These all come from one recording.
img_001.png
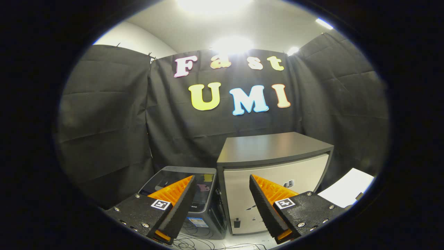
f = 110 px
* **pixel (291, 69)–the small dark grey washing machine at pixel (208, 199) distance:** 1590 mm
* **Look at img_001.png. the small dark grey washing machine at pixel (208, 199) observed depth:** 374 mm
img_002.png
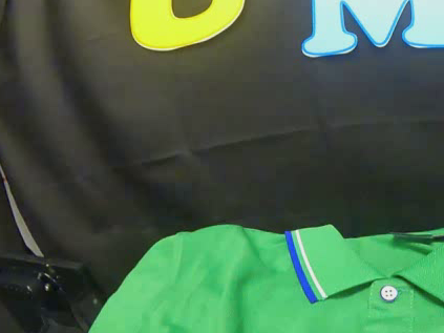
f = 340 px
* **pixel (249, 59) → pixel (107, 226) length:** 579 mm
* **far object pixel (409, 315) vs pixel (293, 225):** pixel (293, 225)
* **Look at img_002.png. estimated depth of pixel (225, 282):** 211 mm
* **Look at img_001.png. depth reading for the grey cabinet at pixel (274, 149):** 339 mm
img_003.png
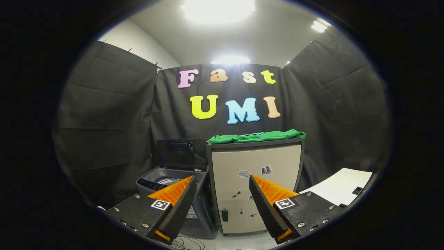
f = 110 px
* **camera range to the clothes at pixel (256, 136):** 405 mm
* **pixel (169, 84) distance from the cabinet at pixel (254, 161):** 1336 mm
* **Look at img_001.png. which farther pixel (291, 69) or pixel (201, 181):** pixel (291, 69)
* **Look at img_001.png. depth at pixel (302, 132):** 1018 mm
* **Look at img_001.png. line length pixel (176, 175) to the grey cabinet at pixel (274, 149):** 561 mm
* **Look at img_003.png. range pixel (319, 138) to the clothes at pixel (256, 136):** 902 mm
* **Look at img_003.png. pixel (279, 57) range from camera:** 2254 mm
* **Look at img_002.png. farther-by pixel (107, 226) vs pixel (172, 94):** 125 mm
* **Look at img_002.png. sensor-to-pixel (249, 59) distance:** 704 mm
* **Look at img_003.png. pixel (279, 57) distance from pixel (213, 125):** 2943 mm
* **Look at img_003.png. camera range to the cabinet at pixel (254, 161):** 389 mm
